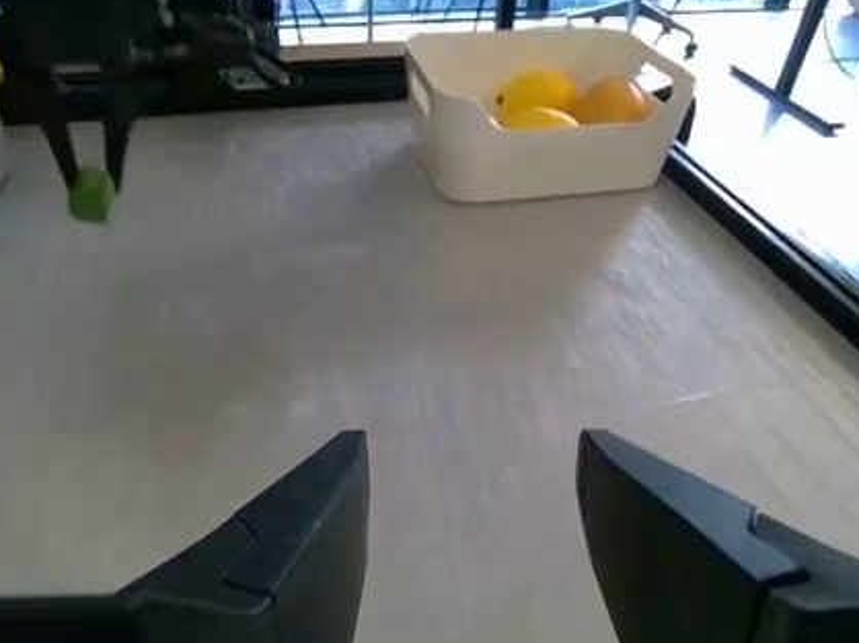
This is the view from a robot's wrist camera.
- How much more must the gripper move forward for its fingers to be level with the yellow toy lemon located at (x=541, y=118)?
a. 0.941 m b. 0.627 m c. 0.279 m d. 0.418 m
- d.
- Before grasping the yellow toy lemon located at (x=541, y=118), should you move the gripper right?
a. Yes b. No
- a.
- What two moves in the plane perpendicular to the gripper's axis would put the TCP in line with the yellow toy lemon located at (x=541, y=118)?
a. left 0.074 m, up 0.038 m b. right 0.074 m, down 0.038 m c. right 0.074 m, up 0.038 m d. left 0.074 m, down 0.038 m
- c.
